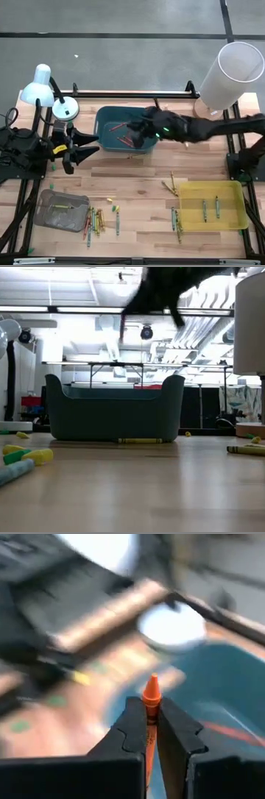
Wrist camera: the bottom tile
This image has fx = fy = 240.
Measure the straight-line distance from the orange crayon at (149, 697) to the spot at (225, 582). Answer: 2.414 meters
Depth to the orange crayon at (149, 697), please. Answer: 0.096 meters
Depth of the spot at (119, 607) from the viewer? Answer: 0.677 meters
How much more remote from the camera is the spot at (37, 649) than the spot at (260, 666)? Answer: 0.207 meters
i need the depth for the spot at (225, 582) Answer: 2.210 meters
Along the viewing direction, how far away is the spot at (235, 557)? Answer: 2.472 meters
